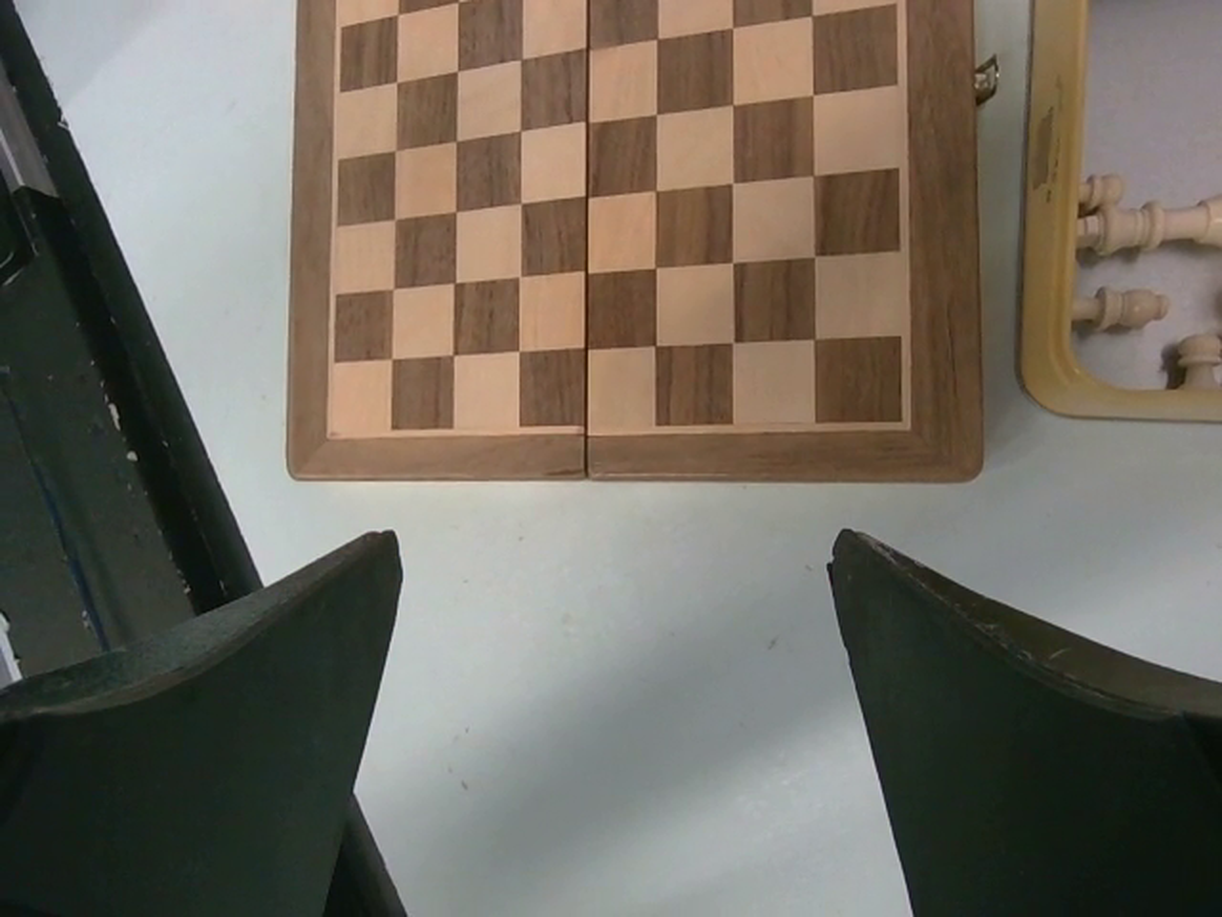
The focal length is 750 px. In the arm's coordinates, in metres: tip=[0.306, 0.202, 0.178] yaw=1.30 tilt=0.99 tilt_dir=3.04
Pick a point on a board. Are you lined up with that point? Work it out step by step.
Board: pixel (613, 237)
Where the gripper would land if lowered straight down: (716, 535)
Error right in the picture: about -0.034 m
Error up in the picture: about 0.116 m
Picture right, in the arm's axes = (cos(yaw), sin(yaw)) = (cos(1.30), sin(1.30)) = (0.267, 0.964)
Picture up, in the arm's axes = (-sin(yaw), cos(yaw)) = (-0.964, 0.267)
Move = error right * picture right + error up * picture up = -0.034 * (0.267, 0.964) + 0.116 * (-0.964, 0.267) = (-0.121, -0.002) m
Target = tip + move = (0.306, 0.202) + (-0.121, -0.002) = (0.185, 0.200) m
Length of the move = sqrt((-0.121)^2 + (-0.002)^2) = 0.121 m
Lined up (within 0.02 m)? 0.121 >= 0.02, so no
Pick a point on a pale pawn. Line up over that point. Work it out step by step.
Pale pawn: pixel (1194, 352)
Where the gripper would land if lowered straight down: (716, 535)
Error right in the picture: about 0.164 m
Error up in the picture: about 0.061 m
Picture right, in the arm's axes = (cos(yaw), sin(yaw)) = (cos(1.30), sin(1.30)) = (0.267, 0.964)
Picture up, in the arm's axes = (-sin(yaw), cos(yaw)) = (-0.964, 0.267)
Move = error right * picture right + error up * picture up = 0.164 * (0.267, 0.964) + 0.061 * (-0.964, 0.267) = (-0.015, 0.174) m
Target = tip + move = (0.306, 0.202) + (-0.015, 0.174) = (0.291, 0.376) m
Length of the move = sqrt((-0.015)^2 + 0.174^2) = 0.175 m
Lined up to begin with (within 0.02 m)? 0.175 >= 0.02, so no
